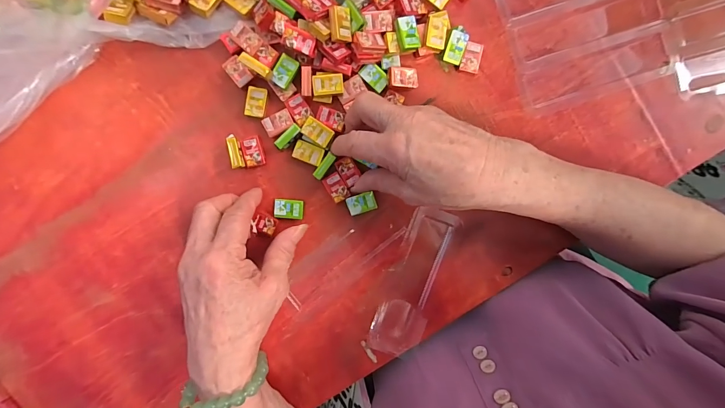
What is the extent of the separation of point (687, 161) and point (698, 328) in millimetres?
171

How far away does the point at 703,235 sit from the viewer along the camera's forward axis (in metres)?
0.24

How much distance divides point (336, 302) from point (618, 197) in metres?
0.24

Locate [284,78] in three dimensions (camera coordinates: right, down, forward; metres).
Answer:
(-0.065, -0.105, 0.288)

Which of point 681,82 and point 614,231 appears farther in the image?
point 681,82

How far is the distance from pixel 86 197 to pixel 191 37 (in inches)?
6.80

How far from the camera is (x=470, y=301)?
0.32 meters

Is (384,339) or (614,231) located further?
(384,339)

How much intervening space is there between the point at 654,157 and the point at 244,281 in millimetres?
369

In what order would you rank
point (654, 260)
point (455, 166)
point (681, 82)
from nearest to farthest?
1. point (455, 166)
2. point (654, 260)
3. point (681, 82)

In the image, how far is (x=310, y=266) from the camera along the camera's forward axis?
31.8 centimetres

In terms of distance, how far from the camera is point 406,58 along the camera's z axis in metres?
0.30

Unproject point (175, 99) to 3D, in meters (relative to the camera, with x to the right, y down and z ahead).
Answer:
(-0.165, -0.092, 0.303)

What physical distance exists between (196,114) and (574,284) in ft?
1.18

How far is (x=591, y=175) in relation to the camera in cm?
25.3

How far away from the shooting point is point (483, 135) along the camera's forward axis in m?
0.25

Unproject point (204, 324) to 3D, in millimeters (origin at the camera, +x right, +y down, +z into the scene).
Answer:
(-111, 85, 241)

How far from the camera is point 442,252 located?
12.35 inches

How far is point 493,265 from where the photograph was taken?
0.32 meters

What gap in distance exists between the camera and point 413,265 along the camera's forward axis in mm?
316

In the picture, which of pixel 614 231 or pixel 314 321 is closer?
pixel 614 231

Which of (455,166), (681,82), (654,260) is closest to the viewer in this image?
(455,166)

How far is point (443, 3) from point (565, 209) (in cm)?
19.6
